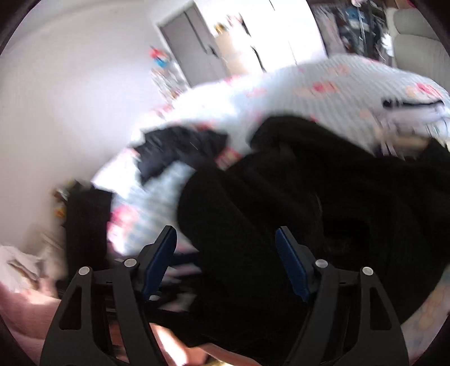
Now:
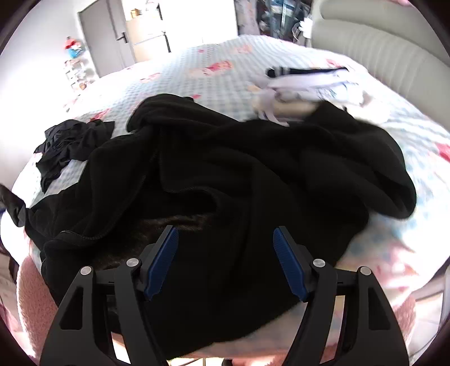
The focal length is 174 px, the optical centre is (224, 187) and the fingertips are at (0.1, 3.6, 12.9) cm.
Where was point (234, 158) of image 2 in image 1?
[378, 190]
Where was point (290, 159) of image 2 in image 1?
[415, 195]
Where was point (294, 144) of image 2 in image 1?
[418, 181]
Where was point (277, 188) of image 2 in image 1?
[412, 221]
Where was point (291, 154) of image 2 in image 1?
[415, 191]
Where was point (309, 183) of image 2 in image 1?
[430, 219]
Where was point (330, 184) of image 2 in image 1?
[446, 220]
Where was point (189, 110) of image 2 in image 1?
[328, 137]
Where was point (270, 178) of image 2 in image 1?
[408, 211]
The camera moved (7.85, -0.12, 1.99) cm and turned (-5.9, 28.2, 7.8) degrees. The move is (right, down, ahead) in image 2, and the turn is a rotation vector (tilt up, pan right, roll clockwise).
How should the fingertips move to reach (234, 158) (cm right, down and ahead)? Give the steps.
In image 1: (378, 190)
Lens distortion: too large to triangulate
Depth by eye ≈ 19.8 cm
Right of the camera = (x − centre x) × depth ÷ focal length = (234 − 224) × 19.8 ÷ 174 = 1.1 cm
Down from the camera = (y − centre y) × depth ÷ focal length = (158 − 187) × 19.8 ÷ 174 = -3.3 cm
From the fingertips = (right, down, depth) − fingertips = (1.1, -3.3, 19.8) − (0.1, 3.6, 12.9) = (1.0, -6.9, 6.9) cm
Between the fingers? no
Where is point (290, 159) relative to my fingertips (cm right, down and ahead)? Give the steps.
In image 1: (415, 195)
Lens distortion: too large to triangulate
Depth by eye ≈ 19.4 cm
Right of the camera ≈ 7.8 cm
Down from the camera ≈ -3.3 cm
From the fingertips = (right, down, depth) − fingertips = (7.8, -3.3, 19.4) − (0.1, 3.6, 12.9) = (7.7, -6.9, 6.5) cm
Between the fingers? no
